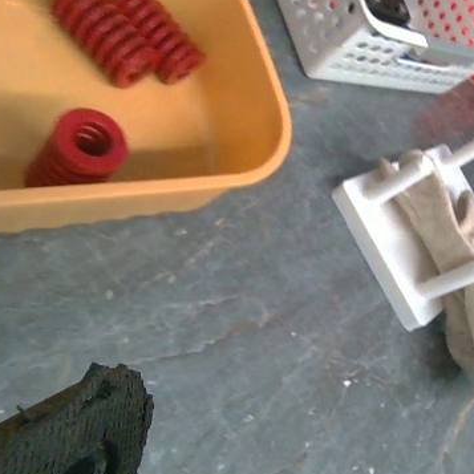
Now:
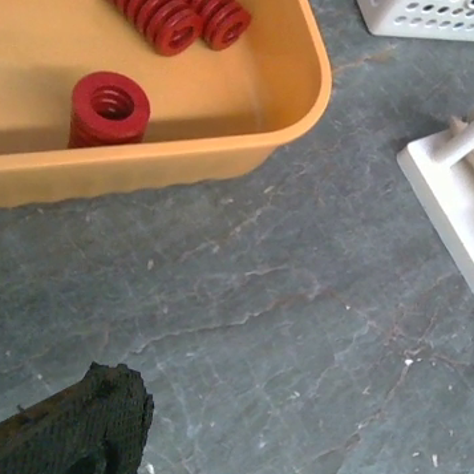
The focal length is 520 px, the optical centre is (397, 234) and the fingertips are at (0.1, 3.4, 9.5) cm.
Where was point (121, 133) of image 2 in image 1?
[102, 169]
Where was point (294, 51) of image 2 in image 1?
[251, 94]
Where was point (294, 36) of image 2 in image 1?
[252, 80]
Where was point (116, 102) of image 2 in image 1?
[92, 138]
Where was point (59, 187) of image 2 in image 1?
[25, 220]
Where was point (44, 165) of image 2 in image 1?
[24, 202]
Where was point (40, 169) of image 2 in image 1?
[19, 206]
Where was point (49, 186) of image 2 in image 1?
[17, 219]
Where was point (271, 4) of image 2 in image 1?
[227, 47]
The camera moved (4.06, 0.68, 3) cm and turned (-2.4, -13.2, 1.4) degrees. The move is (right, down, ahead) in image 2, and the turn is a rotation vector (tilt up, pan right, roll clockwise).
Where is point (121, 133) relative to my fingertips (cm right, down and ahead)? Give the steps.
Match in image 1: (102, 169)
Lens distortion: small
Without the rotation = (102, 169) rotated by (2.4, 13.2, -1.4) degrees = (242, 159)
Parallax in x = 242 − 121 = 121 px
Pixels from centre = 242 − 397 = -155 px
Depth = (focal length × move right − pixels from centre × move ahead) ÷ parallax = (520 × 4.06 − (-155) × 3) ÷ 121 = (2111.2 − (-465)) ÷ 121 = 2576.2 ÷ 121 = 21.3 cm
Right of the camera = (x − centre x) × depth ÷ focal length = (121 − 397) × 21.3 ÷ 520 = -11.3 cm
Down from the camera = (y − centre y) × depth ÷ focal length = (133 − 234) × 21.3 ÷ 520 = -4.1 cm
Offset = (right, down, depth) − fingertips = (-11.3, -4.1, 21.3) − (0.1, 3.4, 9.5) = (-11.4, -7.5, 11.8) cm
Is that point where the fingertips would close? no
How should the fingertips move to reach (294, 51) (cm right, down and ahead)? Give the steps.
Match in image 1: (251, 94)
Lens distortion: small
Without the rotation = (251, 94) rotated by (2.4, 13.2, -1.4) degrees = (370, 78)
Parallax in x = 370 − 294 = 76 px
Pixels from centre = 370 − 397 = -27 px
Depth = (focal length × move right − pixels from centre × move ahead) ÷ parallax = (520 × 4.06 − (-27) × 3) ÷ 76 = (2111.2 − (-81)) ÷ 76 = 2192.2 ÷ 76 = 28.8 cm
Right of the camera = (x − centre x) × depth ÷ focal length = (294 − 397) × 28.8 ÷ 520 = -5.7 cm
Down from the camera = (y − centre y) × depth ÷ focal length = (51 − 234) × 28.8 ÷ 520 = -10.1 cm
Offset = (right, down, depth) − fingertips = (-5.7, -10.1, 28.8) − (0.1, 3.4, 9.5) = (-5.8, -13.5, 19.3) cm
Is that point where the fingertips would close? no
